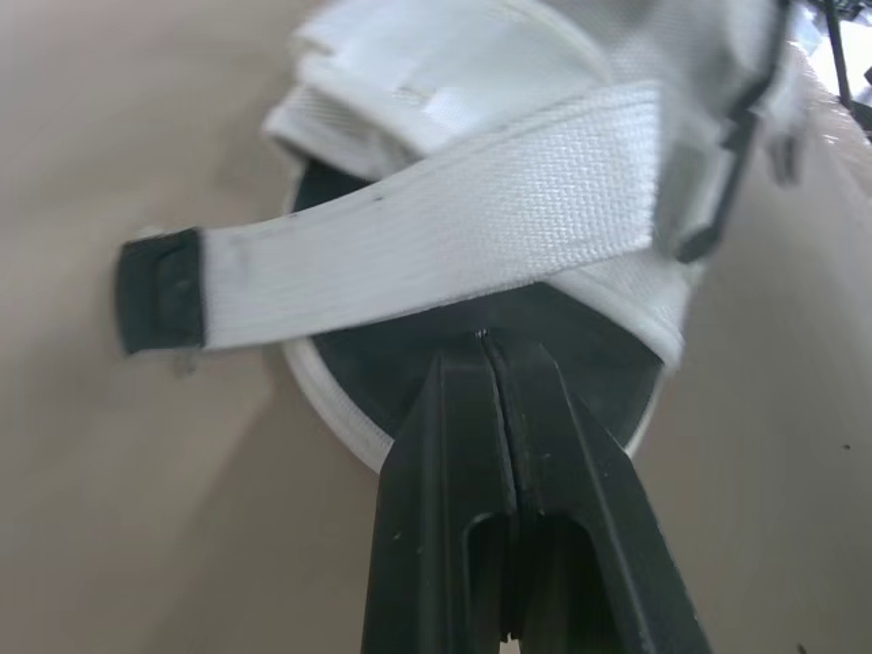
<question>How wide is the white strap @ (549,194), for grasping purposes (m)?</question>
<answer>Something like 0.025 metres.</answer>
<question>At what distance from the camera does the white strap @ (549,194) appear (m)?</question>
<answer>It's roughly 0.089 metres from the lens.</answer>
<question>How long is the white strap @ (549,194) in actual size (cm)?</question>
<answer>I make the white strap @ (549,194) about 8.5 centimetres.</answer>
